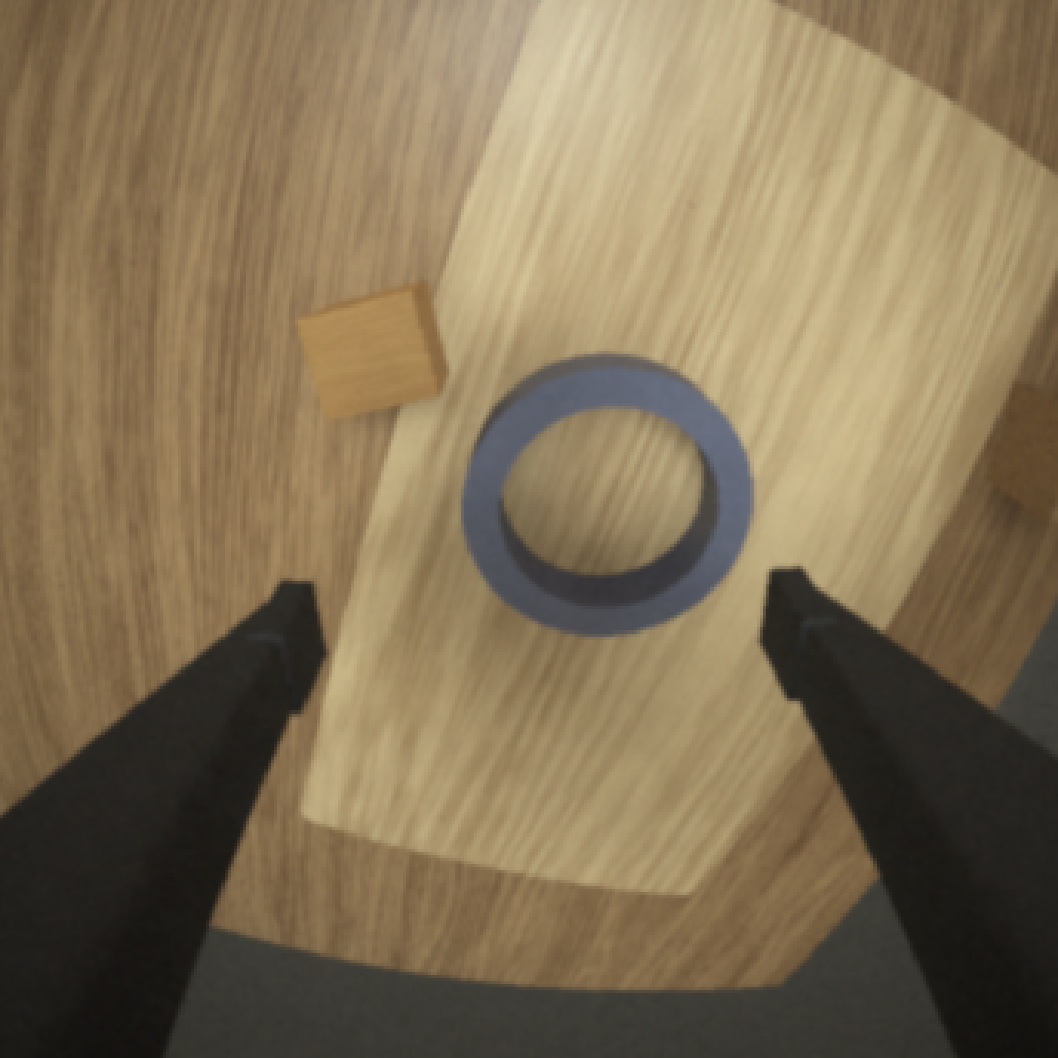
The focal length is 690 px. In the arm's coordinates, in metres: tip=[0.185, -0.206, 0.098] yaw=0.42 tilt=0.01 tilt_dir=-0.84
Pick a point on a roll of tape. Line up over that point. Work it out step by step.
Roll of tape: pixel (647, 582)
Going straight down, the gripper lands at: (534, 392)
Error right in the image ~ 0.041 m
Error up in the image ~ -0.078 m
Image right, in the arm's axes = (cos(yaw), sin(yaw)) = (cos(0.42), sin(0.42)) = (0.913, 0.408)
Image up, in the arm's axes = (-sin(yaw), cos(yaw)) = (-0.408, 0.913)
Move = error right * image right + error up * image up = 0.041 * (0.913, 0.408) + (-0.078) * (-0.408, 0.913) = (0.069, -0.054) m
Target = tip + move = (0.185, -0.206) + (0.069, -0.054) = (0.254, -0.260) m
Distance to move = sqrt(0.069**2 + (-0.054)**2) = 0.088 m
Lined up already (within 0.02 m)? 0.088 >= 0.02, so no
